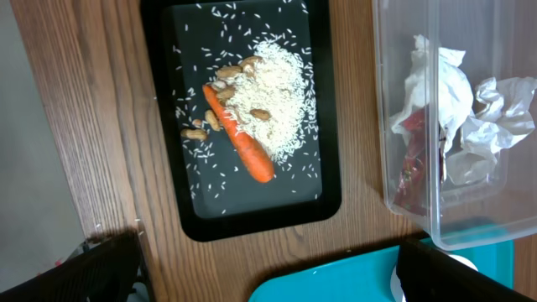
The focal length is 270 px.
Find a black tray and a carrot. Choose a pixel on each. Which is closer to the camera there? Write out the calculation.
Black tray: pixel (256, 206), depth ≈ 34.5 cm
Carrot: pixel (256, 159), depth ≈ 31.0 cm
Depths: 31.0 < 34.5
Closer to the camera: carrot
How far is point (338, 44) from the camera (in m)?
0.326
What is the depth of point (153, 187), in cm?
32.0
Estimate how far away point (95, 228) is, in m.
0.317
